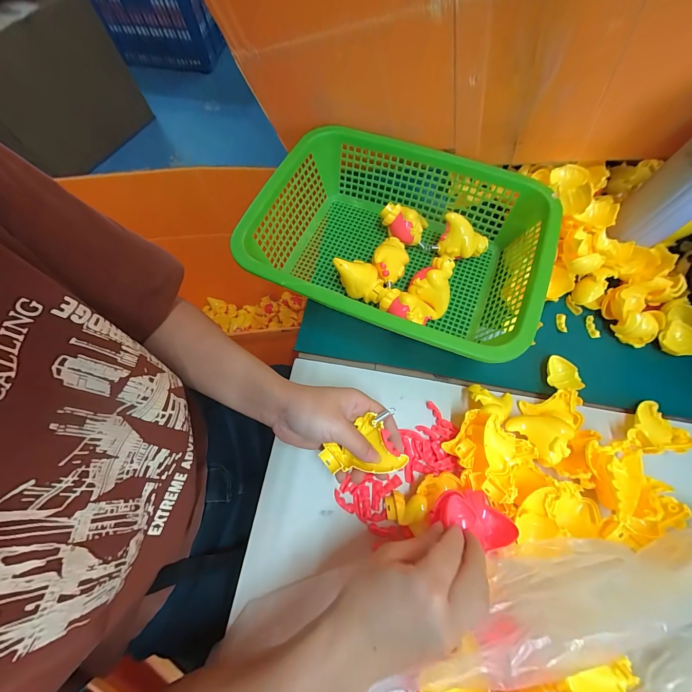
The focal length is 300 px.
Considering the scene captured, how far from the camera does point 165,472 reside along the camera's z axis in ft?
0.88

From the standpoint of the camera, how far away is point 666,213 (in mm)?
344

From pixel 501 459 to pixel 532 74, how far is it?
429mm

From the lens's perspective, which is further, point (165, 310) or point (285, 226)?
point (285, 226)

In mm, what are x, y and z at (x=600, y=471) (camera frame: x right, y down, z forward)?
(246, 121, 287)

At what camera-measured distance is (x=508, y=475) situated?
309 mm

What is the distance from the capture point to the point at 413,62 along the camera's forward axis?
0.38 m

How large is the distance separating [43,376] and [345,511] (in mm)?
280

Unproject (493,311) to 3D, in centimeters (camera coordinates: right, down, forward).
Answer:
(18.8, -4.4, 37.8)

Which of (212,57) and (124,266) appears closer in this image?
(124,266)

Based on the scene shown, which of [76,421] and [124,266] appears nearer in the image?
[76,421]

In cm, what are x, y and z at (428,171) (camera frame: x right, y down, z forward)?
(11.5, -24.1, 41.1)

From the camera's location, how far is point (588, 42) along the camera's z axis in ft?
0.96

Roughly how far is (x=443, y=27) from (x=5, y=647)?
60.1 centimetres

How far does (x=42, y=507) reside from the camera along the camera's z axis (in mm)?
188

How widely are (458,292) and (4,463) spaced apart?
458 mm

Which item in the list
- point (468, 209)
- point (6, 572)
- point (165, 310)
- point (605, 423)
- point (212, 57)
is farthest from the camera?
point (212, 57)

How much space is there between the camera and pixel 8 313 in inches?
6.72

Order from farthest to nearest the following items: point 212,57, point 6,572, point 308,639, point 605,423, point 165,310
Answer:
point 212,57 > point 605,423 > point 165,310 > point 308,639 > point 6,572

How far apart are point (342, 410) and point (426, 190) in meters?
0.35

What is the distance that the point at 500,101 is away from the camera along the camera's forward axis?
36.8 cm

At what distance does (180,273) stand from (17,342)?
164mm

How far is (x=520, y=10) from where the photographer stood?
28.0 cm
